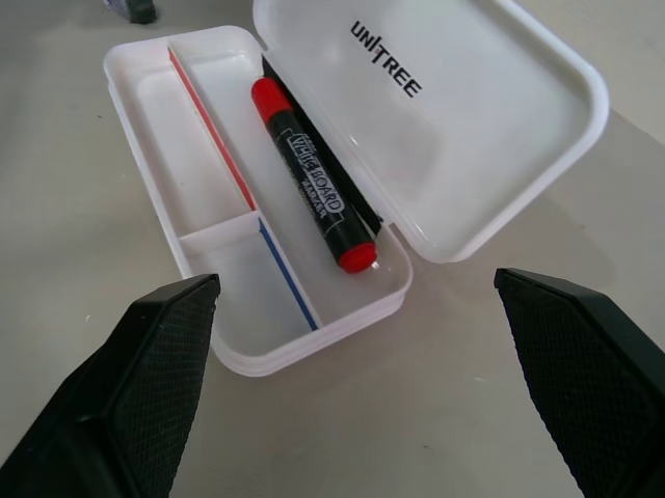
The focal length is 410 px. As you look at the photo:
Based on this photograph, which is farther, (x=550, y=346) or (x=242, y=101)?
(x=242, y=101)

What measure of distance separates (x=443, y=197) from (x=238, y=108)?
0.12 metres

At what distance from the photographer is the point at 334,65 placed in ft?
0.61

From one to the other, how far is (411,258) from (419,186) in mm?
37

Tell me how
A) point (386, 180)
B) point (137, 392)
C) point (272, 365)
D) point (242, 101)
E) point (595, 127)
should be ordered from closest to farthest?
point (137, 392)
point (595, 127)
point (272, 365)
point (386, 180)
point (242, 101)

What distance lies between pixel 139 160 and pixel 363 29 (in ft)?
0.36

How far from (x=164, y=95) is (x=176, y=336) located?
0.574 feet

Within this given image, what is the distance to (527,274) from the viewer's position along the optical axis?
0.09 metres

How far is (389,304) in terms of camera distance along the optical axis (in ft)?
0.51

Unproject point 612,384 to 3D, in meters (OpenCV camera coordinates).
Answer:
(0.044, 0.021, 0.062)

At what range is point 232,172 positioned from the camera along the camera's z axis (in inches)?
7.17

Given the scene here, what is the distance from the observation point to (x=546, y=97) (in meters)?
0.12

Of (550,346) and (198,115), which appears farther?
(198,115)

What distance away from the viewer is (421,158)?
6.15 inches

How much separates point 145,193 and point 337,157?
3.46 inches

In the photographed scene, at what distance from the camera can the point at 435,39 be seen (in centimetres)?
14.7

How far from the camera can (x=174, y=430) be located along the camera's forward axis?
0.235 feet

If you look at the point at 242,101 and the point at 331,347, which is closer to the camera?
the point at 331,347

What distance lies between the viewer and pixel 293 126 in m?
0.19

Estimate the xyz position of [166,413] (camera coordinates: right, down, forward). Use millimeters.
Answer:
(-27, 28, 69)

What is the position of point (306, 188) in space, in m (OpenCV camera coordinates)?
(-0.009, -0.026, 0.173)

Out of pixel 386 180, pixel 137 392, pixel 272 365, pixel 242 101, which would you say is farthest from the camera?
pixel 242 101

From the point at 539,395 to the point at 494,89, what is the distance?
0.319ft
